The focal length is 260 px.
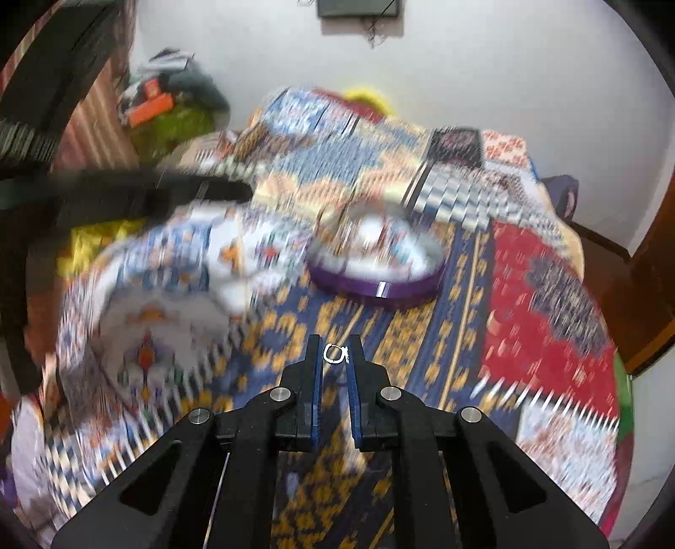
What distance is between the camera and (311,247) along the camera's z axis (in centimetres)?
18.8

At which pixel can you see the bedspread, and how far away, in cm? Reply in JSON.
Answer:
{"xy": [549, 321], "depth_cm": 14.5}

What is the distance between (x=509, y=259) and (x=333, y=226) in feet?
0.529

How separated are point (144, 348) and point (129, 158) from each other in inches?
73.60

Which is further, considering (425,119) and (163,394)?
(425,119)

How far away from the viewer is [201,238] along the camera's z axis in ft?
0.716

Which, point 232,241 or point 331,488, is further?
point 232,241

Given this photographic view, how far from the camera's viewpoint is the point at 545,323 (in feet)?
0.475

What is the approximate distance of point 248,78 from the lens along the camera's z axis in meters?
1.178

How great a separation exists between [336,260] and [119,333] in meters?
0.168

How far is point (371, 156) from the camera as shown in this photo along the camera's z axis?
303mm

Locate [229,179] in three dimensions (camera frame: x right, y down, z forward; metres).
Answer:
(-0.053, -0.053, 0.125)

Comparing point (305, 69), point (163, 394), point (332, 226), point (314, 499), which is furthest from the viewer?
point (305, 69)

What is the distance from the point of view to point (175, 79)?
3.238 ft

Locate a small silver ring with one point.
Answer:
(334,354)

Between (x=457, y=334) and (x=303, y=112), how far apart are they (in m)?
0.585

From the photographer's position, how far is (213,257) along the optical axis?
0.211m

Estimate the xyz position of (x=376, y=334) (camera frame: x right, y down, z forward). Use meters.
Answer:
(0.031, 0.036, 0.165)

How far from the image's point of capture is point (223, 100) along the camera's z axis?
1301 mm
